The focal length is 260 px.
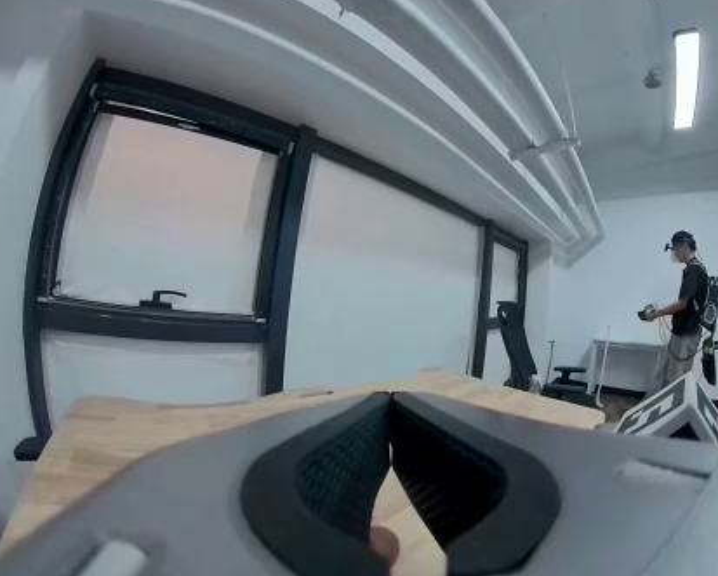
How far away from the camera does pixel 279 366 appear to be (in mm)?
1061

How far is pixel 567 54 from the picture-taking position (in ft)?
4.429

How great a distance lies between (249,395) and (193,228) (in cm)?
72.5

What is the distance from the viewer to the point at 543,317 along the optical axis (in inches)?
94.09

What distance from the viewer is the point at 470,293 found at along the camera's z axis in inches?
78.79

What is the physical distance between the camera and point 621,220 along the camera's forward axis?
2.281m

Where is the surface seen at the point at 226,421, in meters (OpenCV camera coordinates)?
(-0.332, 0.335, 0.598)

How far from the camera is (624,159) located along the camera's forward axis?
219.4cm

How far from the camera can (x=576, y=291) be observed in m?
2.675

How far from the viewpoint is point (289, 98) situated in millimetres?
870

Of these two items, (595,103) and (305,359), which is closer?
(305,359)

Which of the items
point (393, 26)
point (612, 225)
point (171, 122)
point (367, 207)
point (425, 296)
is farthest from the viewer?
point (612, 225)

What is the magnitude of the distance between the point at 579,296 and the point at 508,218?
182.0 cm

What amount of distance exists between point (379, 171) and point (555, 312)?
2909 mm

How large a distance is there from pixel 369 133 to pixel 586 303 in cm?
327.5

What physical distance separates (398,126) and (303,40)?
54.8cm

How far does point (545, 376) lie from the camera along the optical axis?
2.458m

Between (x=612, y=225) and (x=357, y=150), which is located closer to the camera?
(x=357, y=150)

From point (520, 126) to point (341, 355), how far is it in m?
1.517

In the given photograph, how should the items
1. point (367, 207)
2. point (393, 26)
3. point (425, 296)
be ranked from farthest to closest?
point (425, 296)
point (367, 207)
point (393, 26)

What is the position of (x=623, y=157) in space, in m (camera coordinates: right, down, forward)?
(3.478, -1.691, 2.212)

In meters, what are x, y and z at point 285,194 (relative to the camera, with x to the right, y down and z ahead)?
(-0.309, -0.385, 1.039)

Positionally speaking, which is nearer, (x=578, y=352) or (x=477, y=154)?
(x=477, y=154)
